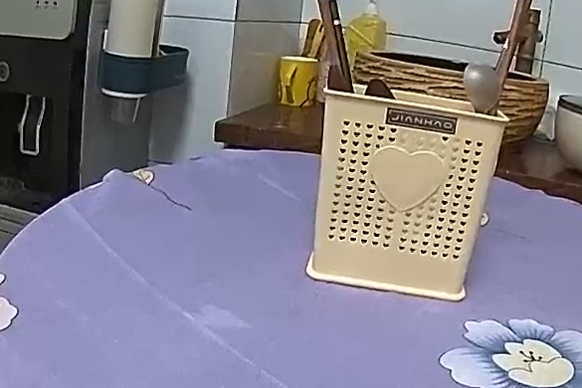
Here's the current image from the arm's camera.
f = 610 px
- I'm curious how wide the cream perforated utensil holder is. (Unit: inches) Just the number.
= 5.1
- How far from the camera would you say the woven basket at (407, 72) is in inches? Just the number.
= 39.9
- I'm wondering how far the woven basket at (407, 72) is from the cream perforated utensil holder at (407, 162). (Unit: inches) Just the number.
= 23.9
